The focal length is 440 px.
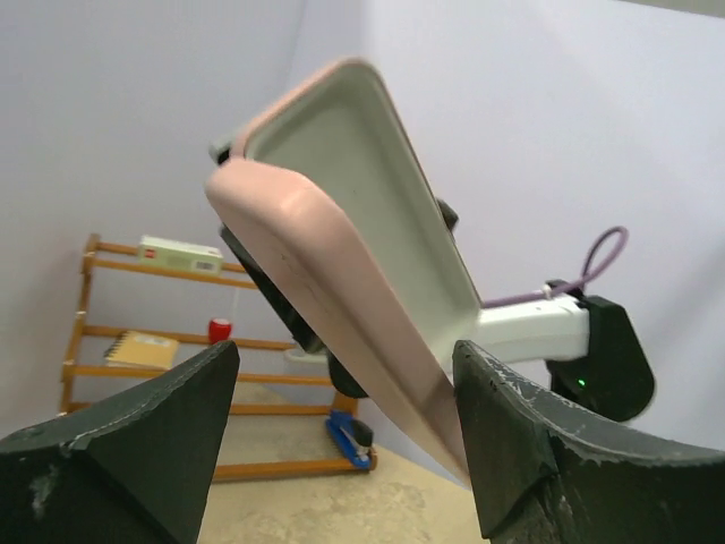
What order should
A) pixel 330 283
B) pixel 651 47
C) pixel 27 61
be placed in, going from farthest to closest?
pixel 651 47 → pixel 27 61 → pixel 330 283

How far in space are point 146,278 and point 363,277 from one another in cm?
76.8

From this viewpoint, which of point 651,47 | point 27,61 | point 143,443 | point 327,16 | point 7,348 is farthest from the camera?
point 327,16

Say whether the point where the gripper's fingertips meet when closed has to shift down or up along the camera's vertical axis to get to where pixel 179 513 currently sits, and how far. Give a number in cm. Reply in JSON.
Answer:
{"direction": "down", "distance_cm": 3.0}

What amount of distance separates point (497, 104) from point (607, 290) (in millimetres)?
379

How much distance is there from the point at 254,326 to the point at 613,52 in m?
0.875

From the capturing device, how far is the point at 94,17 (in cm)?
56.3

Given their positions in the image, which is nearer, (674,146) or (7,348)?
(7,348)

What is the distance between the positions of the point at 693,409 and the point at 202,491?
849 millimetres

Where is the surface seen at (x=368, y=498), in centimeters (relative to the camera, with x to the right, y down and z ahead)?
(0.1, 36.6, 72.2)

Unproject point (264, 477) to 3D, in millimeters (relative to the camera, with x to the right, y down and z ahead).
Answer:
(-163, 317, 689)

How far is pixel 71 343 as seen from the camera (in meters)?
0.579

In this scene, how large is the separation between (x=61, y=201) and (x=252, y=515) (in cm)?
50.7

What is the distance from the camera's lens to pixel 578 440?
68 millimetres

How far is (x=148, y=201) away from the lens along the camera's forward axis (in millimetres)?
723

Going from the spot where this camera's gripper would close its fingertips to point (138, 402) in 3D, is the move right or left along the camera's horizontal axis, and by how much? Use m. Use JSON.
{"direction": "left", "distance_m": 0.039}

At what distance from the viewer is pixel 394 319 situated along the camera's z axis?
126 mm

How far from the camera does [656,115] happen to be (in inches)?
27.90

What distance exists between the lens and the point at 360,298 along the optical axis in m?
0.118

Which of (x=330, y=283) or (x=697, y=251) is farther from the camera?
(x=697, y=251)

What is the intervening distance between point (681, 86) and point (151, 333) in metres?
0.931

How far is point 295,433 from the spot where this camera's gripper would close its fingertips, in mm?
741

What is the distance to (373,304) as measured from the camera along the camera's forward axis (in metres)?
0.121

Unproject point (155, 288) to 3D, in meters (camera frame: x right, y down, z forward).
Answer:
(-0.389, 0.023, 0.803)

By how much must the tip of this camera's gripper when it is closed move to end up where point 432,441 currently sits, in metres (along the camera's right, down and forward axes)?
(0.030, 0.032, 0.004)

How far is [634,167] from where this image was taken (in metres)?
0.728

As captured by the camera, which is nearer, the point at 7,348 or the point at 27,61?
the point at 27,61
